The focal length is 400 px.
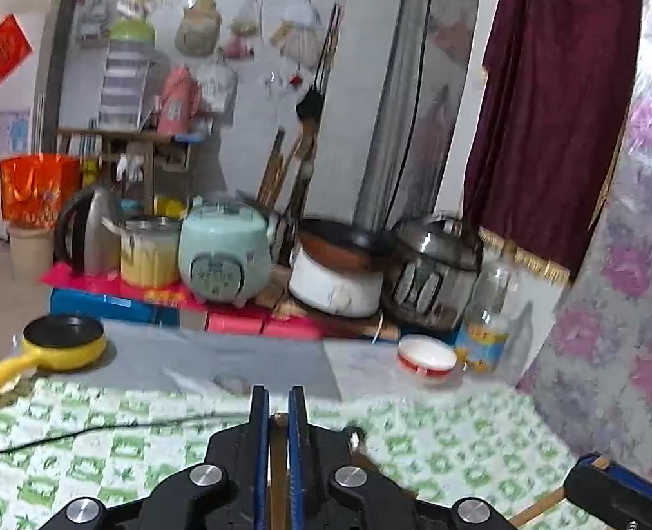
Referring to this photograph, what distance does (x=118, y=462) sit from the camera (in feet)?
1.223

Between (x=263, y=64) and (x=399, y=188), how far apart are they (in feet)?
3.577

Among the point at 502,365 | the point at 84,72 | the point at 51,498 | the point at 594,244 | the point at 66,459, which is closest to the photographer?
the point at 51,498

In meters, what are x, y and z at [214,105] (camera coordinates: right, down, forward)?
(-0.605, -0.913, 2.053)

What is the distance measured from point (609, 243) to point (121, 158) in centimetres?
196.4

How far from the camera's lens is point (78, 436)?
0.388 m

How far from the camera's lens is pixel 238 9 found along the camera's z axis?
6.401 feet

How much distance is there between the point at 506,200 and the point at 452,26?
5.758 feet

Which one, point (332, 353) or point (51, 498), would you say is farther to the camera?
point (332, 353)

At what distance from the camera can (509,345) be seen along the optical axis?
918 millimetres

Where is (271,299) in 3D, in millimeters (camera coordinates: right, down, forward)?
(-130, 82, 938)

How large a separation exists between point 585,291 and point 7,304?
2.017 metres

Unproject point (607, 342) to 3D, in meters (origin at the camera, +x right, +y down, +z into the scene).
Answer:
(0.528, 0.126, 0.591)

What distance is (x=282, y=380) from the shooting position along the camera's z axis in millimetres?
661

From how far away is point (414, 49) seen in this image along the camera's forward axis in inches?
81.19

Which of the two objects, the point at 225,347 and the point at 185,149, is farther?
the point at 185,149

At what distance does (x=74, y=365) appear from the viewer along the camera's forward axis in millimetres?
519

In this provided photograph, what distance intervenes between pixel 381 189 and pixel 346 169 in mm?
242

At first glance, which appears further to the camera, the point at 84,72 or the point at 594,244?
the point at 84,72

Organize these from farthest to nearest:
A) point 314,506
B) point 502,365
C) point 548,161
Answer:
point 502,365 → point 548,161 → point 314,506

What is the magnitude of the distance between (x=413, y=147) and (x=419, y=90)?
13.82 inches

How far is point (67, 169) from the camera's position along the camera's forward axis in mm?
1538

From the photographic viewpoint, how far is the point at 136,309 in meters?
0.824
